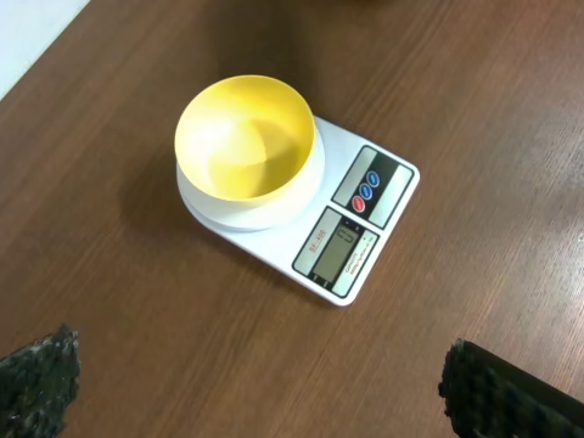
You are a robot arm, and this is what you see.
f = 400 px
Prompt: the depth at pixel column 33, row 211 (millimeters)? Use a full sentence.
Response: In camera coordinates, pixel column 33, row 211 has a depth of 415 millimeters.

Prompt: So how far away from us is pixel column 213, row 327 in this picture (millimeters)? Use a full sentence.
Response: Along the camera's viewing axis, pixel column 213, row 327 is 363 millimeters out.

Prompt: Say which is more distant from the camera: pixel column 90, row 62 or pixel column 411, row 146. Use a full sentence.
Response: Between pixel column 90, row 62 and pixel column 411, row 146, the one lying at greater depth is pixel column 90, row 62.

